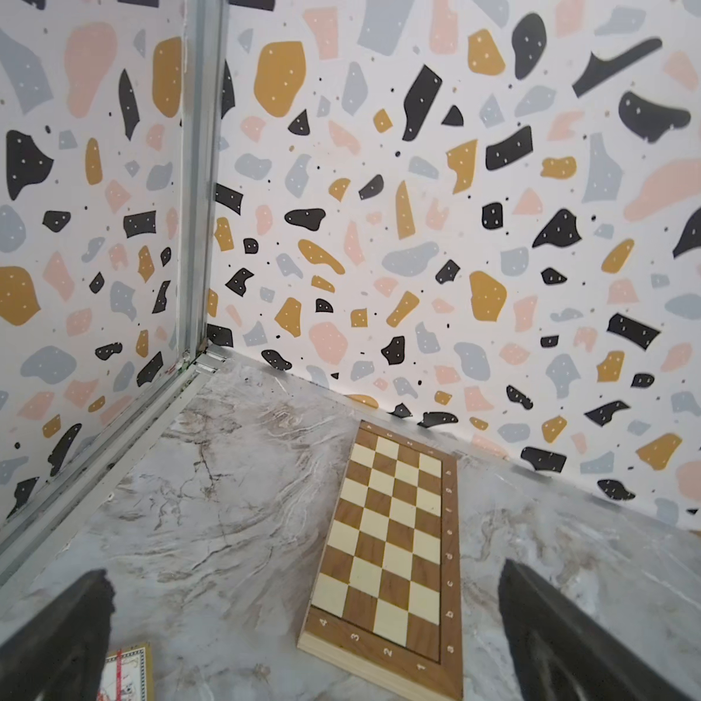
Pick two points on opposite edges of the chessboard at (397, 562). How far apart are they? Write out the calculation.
Actual size ≈ 12.1 cm
Opposite edges: (325, 543), (459, 580)
Size in the image = √((459 - 325)² + (580 - 543)²) = 139 px
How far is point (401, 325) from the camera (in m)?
0.493
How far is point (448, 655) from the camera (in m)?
0.292
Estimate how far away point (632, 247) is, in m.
0.391
